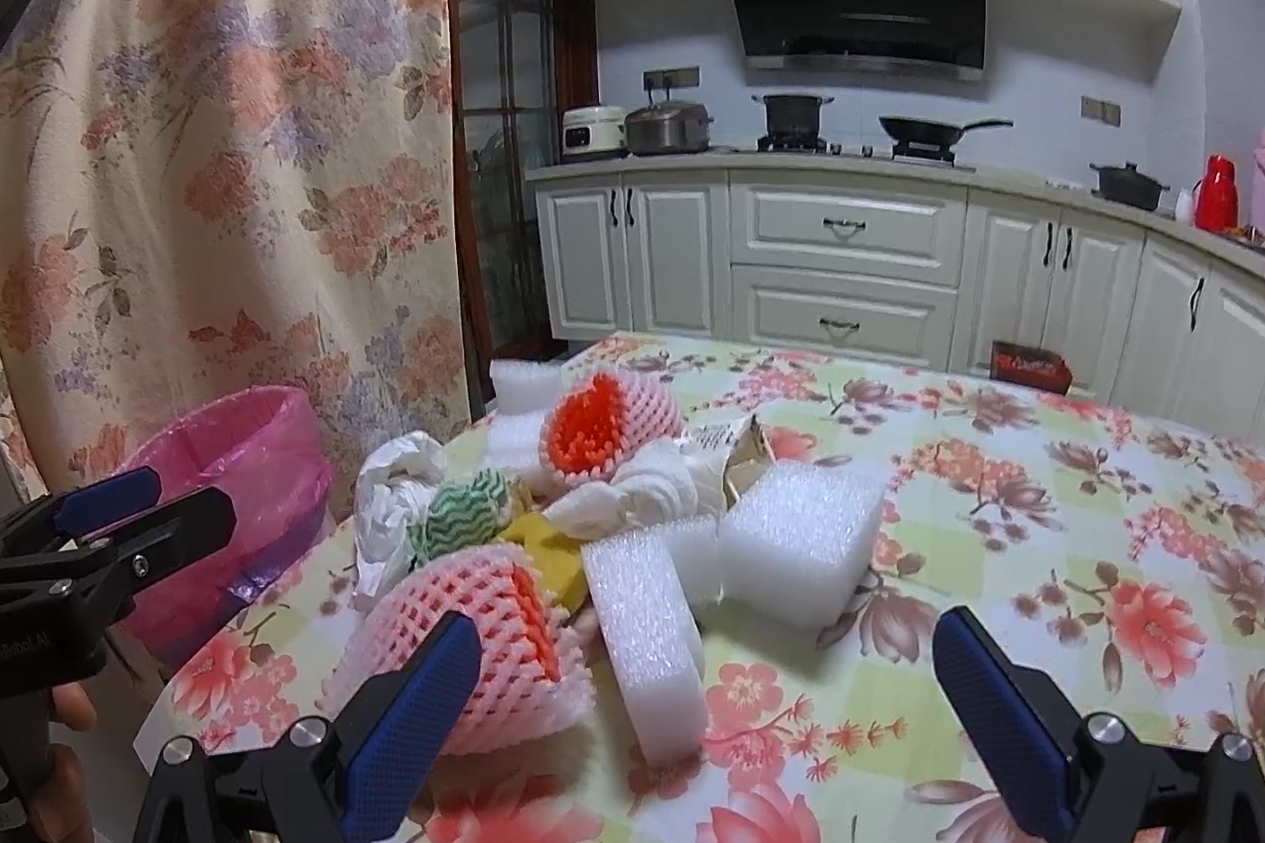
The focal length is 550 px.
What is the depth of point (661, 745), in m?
0.191
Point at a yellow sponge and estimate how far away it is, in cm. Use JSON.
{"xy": [554, 553], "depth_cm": 26.6}
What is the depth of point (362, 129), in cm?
46.8
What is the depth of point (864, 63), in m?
1.578
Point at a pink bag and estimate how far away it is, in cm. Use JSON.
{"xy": [252, 445], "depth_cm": 26.8}
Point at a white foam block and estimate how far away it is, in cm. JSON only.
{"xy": [796, 545], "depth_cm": 23.6}
